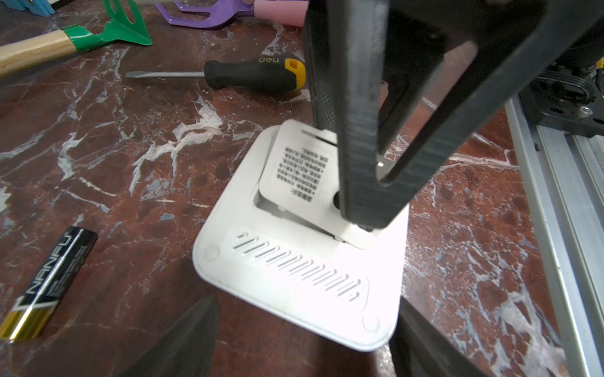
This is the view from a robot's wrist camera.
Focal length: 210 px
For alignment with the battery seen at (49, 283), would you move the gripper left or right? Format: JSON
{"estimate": "left"}
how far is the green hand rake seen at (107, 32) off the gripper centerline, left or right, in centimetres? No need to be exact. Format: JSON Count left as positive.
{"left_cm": 20}
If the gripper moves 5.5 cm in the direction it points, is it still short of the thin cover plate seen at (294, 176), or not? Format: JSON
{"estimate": false}
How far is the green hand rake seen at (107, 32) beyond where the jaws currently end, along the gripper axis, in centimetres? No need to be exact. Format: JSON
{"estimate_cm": 20}
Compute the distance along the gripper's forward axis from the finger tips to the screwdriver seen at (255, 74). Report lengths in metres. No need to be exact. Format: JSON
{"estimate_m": 0.14}
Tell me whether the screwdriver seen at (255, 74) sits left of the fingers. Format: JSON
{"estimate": true}
